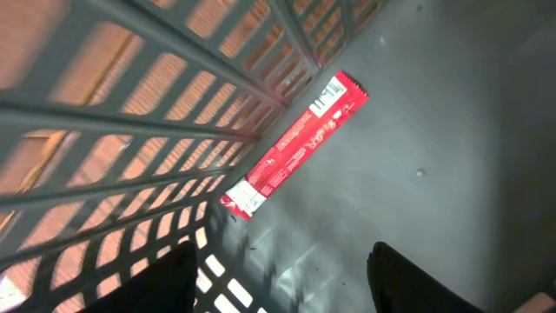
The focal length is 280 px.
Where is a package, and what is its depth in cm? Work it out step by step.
Pixel: (342, 98)
Edge pixels: (230, 210), (355, 83)
Apparent size = sqrt((355 - 230)**2 + (210 - 83)**2) = 178 px
True size ~ 16.1 cm
Distance from the camera = focal length * true size / apparent size = 280 * 16.1 / 178 = 25.3 cm
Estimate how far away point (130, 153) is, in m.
0.126
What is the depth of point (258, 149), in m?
0.257
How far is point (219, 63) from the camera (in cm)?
12.6
